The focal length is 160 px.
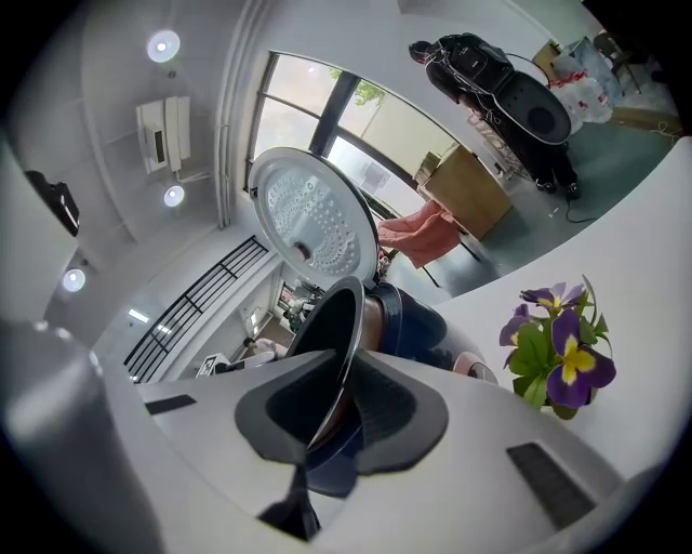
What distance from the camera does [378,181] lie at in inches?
111.62

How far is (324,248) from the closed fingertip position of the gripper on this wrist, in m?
0.184

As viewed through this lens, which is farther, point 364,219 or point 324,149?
point 324,149

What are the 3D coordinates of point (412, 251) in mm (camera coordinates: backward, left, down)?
(-1496, -660, -208)

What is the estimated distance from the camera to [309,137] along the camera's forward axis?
2.802 m

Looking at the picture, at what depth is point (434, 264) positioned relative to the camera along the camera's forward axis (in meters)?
1.982

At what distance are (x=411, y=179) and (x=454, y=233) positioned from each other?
5.878ft

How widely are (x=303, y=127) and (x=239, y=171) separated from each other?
246.2 centimetres

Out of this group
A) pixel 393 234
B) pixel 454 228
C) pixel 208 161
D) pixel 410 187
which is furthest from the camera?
pixel 208 161

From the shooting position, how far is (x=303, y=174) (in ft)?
0.585

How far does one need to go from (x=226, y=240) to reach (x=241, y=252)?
0.728 metres

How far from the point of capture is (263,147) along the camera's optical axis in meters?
3.359

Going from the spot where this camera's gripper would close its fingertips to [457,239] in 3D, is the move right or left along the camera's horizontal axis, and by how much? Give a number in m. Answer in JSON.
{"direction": "right", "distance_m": 1.051}

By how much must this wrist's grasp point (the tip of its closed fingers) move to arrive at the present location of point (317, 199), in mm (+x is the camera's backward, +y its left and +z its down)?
(-93, 27, -148)

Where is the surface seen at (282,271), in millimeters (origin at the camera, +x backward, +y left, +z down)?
(-5824, 2233, -83)

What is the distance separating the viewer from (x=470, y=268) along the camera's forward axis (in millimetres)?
1316

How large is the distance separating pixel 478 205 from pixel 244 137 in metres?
5.180

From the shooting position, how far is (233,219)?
515.2cm

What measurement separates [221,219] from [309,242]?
616.3 cm

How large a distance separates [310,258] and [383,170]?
309.9cm

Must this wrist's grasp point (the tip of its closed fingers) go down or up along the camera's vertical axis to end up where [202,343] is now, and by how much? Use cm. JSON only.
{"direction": "down", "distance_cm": 160.7}

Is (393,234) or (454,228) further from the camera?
(393,234)

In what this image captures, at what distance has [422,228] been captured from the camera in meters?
1.311

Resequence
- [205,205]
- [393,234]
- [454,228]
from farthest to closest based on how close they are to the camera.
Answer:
[205,205] → [393,234] → [454,228]

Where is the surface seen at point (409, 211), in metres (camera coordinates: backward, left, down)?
(-2.953, -1.275, -1.200)

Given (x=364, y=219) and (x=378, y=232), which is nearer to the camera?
(x=364, y=219)

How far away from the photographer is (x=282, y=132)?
9.578 feet
